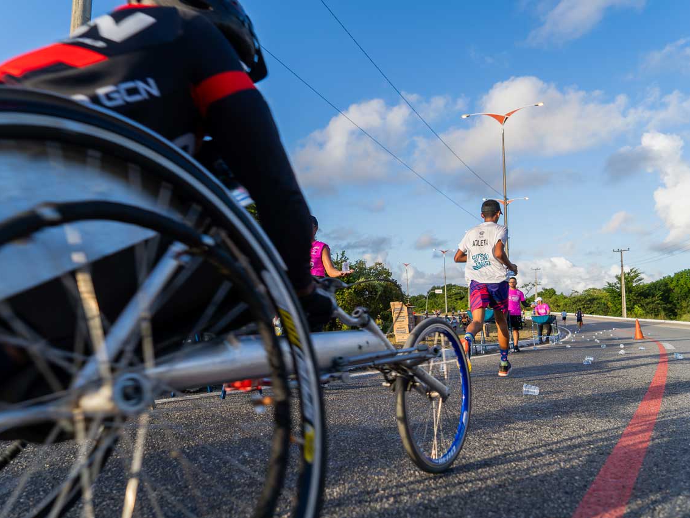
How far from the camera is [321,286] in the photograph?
1.92 metres

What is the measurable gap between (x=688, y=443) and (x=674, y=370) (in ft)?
13.3

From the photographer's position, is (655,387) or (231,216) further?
(655,387)

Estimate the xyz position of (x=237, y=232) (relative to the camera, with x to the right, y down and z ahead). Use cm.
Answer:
(-25, -6, 111)

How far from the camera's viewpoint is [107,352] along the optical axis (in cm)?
96

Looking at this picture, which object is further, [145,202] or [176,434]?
[176,434]

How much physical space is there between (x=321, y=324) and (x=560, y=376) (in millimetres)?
4855

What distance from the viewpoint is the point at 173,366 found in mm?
1114

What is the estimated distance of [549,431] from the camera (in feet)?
9.72

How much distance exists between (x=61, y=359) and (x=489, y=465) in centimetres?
200

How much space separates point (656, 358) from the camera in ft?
25.9

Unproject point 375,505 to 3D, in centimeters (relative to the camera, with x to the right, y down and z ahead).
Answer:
(12, 94, 183)

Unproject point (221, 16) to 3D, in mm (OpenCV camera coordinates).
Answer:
(-367, -724, 1437)

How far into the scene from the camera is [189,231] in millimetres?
1014

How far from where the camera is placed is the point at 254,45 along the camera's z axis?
5.25 ft

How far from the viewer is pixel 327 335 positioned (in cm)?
171

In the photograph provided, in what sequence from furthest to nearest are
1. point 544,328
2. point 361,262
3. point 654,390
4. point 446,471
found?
point 361,262
point 544,328
point 654,390
point 446,471

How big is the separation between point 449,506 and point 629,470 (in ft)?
3.26

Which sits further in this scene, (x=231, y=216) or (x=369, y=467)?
(x=369, y=467)

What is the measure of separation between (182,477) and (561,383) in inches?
171

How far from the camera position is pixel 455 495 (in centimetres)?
194

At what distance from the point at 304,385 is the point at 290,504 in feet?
3.41

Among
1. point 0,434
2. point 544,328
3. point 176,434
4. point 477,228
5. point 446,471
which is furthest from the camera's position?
point 544,328
